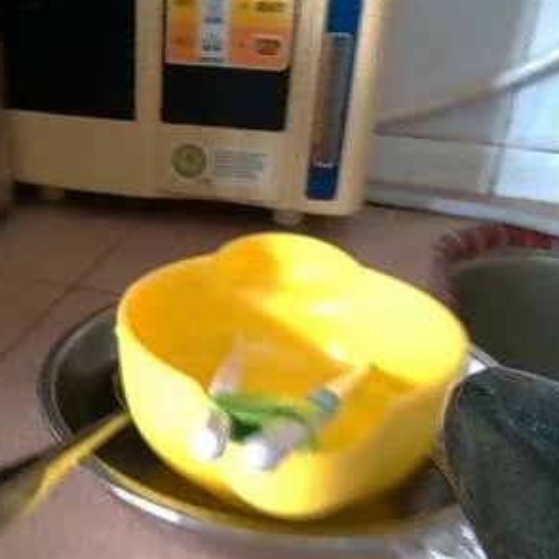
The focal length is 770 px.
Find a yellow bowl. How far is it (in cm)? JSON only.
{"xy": [308, 316], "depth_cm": 29.5}
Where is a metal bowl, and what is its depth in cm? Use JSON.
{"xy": [80, 396], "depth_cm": 26.8}
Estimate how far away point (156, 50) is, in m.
0.42
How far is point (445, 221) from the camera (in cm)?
50.6
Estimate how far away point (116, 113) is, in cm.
43.6
